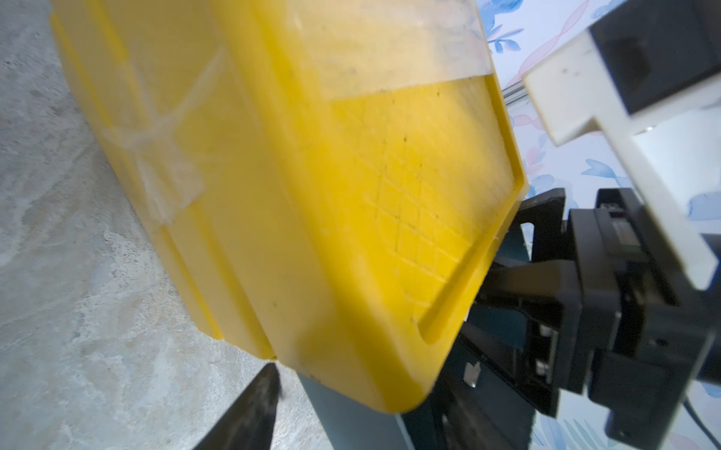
**Question:** what depth is point (520, 378) at
Reply in plain English.
**Answer:** 12.0 centimeters.

**Question:** Where along the depth axis is point (578, 341), counting from the camera? Reply in plain English.
**Answer:** I'd estimate 9.2 centimeters.

**Question:** Please give distance of point (578, 341) from point (184, 329). Reply in plain English.
**Answer:** Close to 26.2 centimeters.

**Question:** Give the depth of point (134, 408) relative to the camera. Reply in plain English.
**Answer:** About 18.7 centimeters.

**Question:** camera to point (584, 32) distance pls
Reply in plain English.
**Answer:** About 8.0 centimeters from the camera.

**Question:** point (184, 329) further than 30 centimeters from cam
**Answer:** No.

